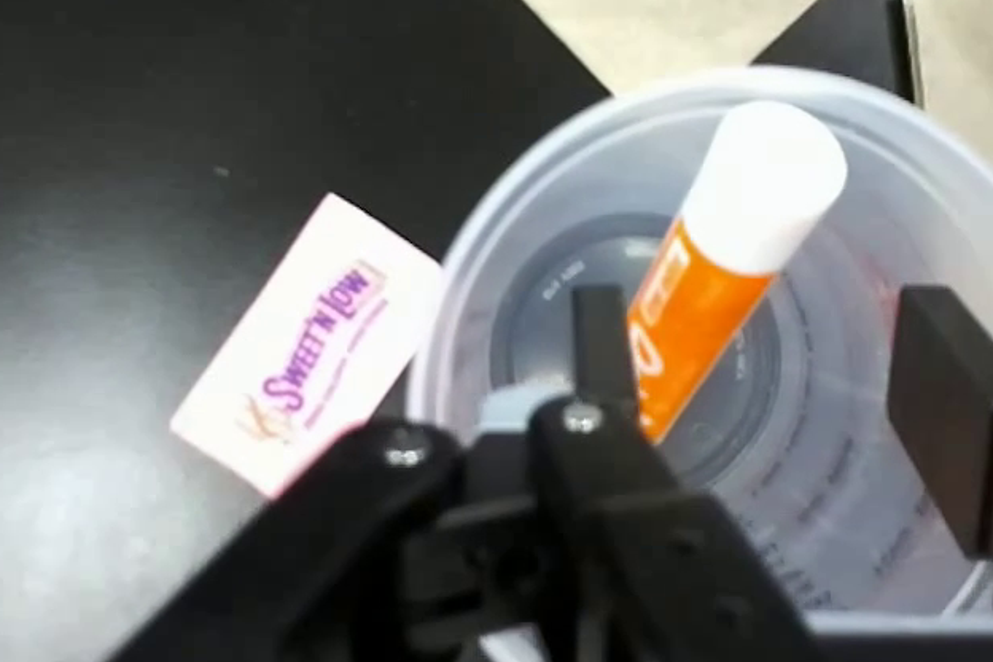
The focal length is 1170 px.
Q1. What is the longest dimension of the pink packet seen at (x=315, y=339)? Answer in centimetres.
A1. 6.2 cm

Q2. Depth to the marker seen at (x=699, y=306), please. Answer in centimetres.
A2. 17.7 cm

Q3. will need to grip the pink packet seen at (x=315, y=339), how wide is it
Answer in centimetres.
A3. 3.5 cm

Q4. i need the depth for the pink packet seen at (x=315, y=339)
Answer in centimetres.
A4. 25.5 cm

